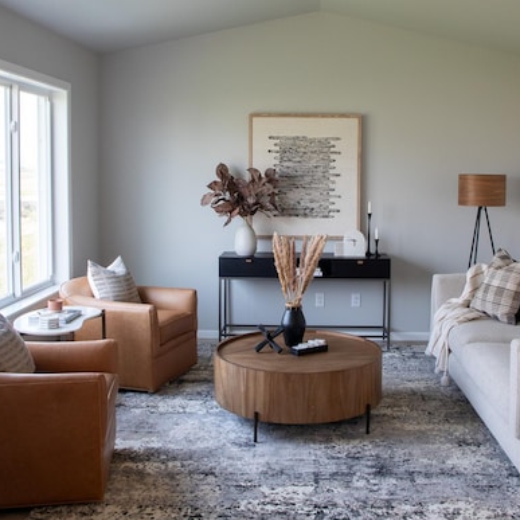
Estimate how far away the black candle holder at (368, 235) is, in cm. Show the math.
Opposite edges: (368, 209), (368, 257)
Actual size ≈ 38.8 cm
Apparent size = 257 - 209 = 48 px
Focal length ≈ 650 px
Distance = focal length × actual size / apparent size = 650 × 38.8 / 48 = 525.4 cm
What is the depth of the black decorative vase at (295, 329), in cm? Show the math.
Opposite edges: (291, 306), (295, 346)
Actual size ≈ 22.8 cm
Apparent size = √((295 - 291)² + (346 - 306)²) = 40 px
Distance = focal length × actual size / apparent size = 650 × 22.8 / 40 = 370.5 cm
